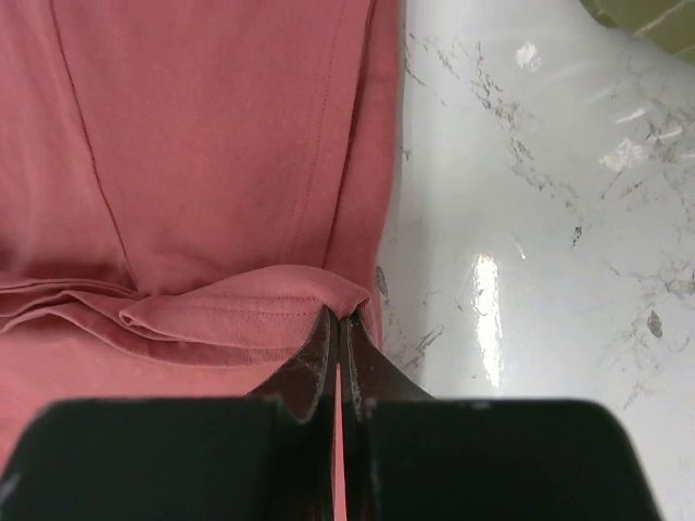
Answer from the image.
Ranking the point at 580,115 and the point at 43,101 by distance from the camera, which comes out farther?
Measured from the camera, the farther of the point at 580,115 and the point at 43,101 is the point at 43,101.

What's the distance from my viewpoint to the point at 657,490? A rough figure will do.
Along the camera's viewing axis, the point at 657,490 is 207 millimeters out.

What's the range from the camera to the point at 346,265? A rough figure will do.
Along the camera's viewing axis, the point at 346,265 is 199 millimeters out.

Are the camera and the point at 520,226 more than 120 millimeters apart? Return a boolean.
true

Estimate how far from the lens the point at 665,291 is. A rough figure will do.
By my estimate, the point at 665,291 is 190 millimeters from the camera.

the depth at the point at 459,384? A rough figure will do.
The depth of the point at 459,384 is 216 millimeters.

